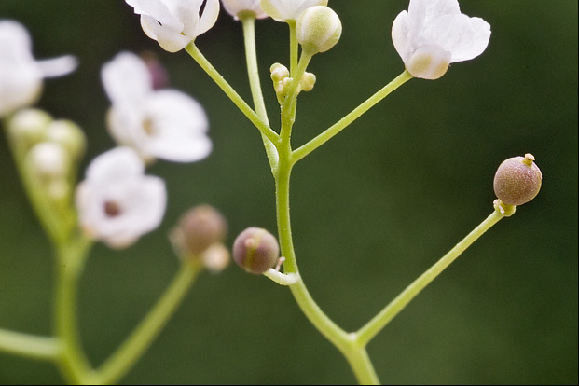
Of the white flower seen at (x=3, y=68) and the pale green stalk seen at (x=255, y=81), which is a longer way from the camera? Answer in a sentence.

The white flower is deeper.

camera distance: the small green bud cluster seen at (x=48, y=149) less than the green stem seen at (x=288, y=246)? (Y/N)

N.

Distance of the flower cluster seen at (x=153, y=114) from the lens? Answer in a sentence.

The depth is 10.7 cm.

